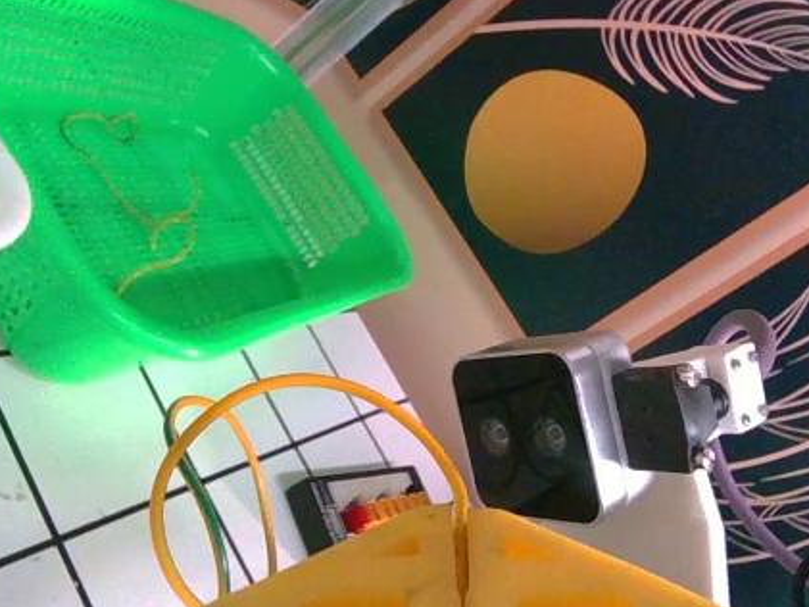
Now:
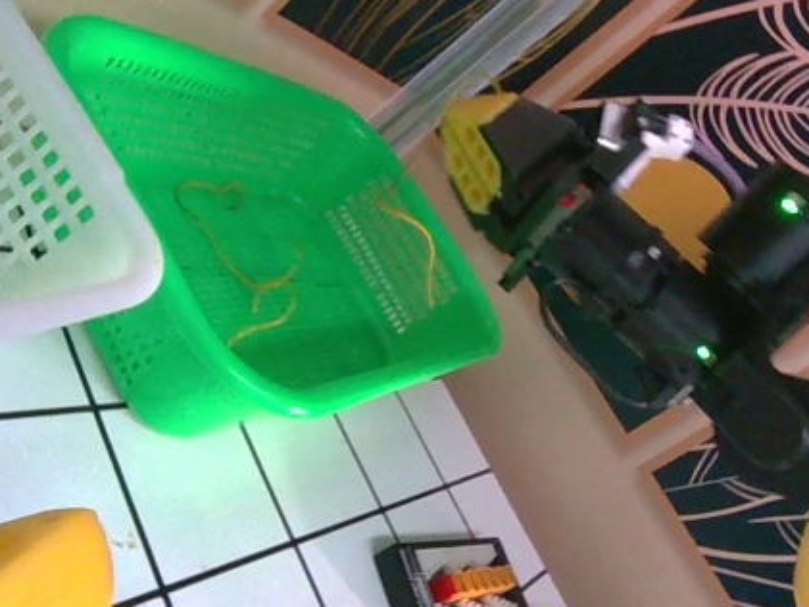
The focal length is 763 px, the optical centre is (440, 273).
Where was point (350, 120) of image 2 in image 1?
[252, 46]
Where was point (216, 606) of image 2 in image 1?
[116, 551]
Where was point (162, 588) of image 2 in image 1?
[56, 538]
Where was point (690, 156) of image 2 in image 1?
[603, 82]
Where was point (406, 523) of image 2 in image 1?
[319, 457]
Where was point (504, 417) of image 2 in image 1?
[421, 347]
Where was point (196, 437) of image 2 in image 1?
[89, 382]
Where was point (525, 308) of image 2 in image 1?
[441, 237]
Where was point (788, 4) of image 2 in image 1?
out of view
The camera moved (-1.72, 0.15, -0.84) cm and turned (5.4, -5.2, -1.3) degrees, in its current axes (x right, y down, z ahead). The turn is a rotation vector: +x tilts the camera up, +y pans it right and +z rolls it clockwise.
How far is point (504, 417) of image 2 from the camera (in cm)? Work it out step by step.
In image 1: (421, 347)
Lens distortion: small
Without the rotation = (421, 347) rotated by (-5.4, 5.2, 1.3) degrees = (488, 421)
Disparity in x = 488 - 504 = -16 px
Pixels from centre = 488 - 440 = 48 px
Depth = (focal length × move right - pixels from centre × move ahead) / disparity = (763 × (-1.72) - 48 × (-0.84)) / (-16) = (-1312.36 - (-40.32)) / (-16) = -1272.04 / (-16) = 79.5 cm
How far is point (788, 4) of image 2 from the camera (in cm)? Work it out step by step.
In image 1: out of view, so can't triangulate
Estimated depth ≈ 69.0 cm
